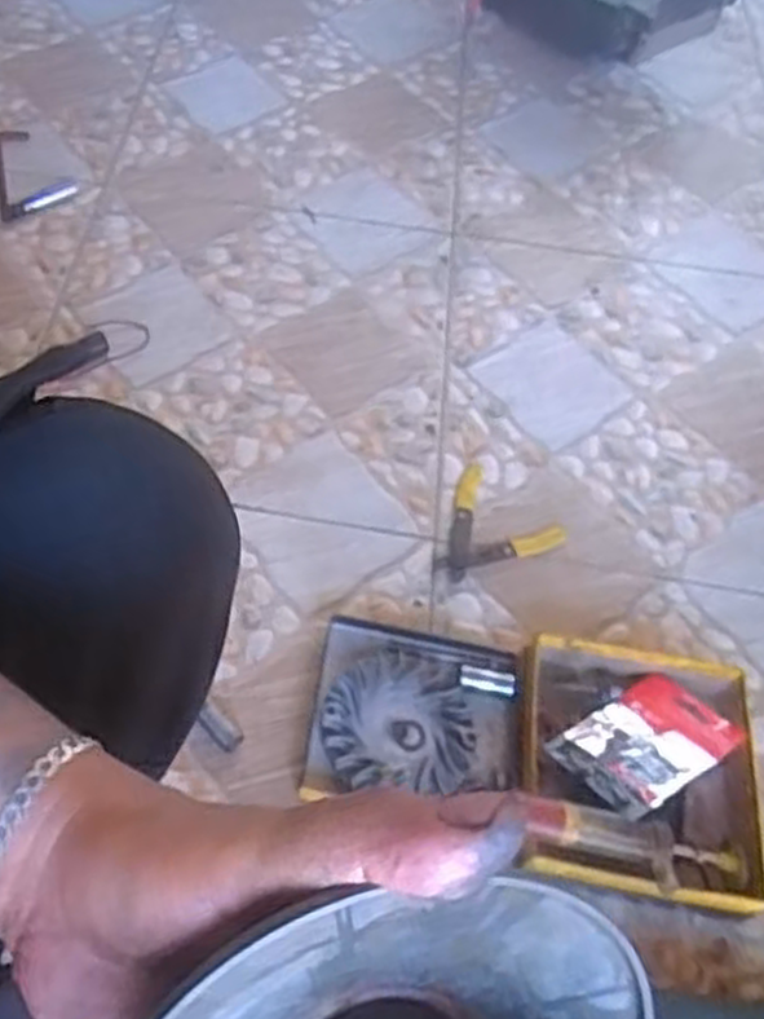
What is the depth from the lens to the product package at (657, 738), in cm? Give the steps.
Edge pixels: (545, 748), (745, 735)
True span parallel to the image plane ≈ 15.1 cm
Apparent span = √((745 - 545)² + (748 - 735)²) = 200 px
Focal length ≈ 990 px
Distance from the camera = focal length · true span / apparent span = 990 · 15.1 / 200 = 74.7 cm
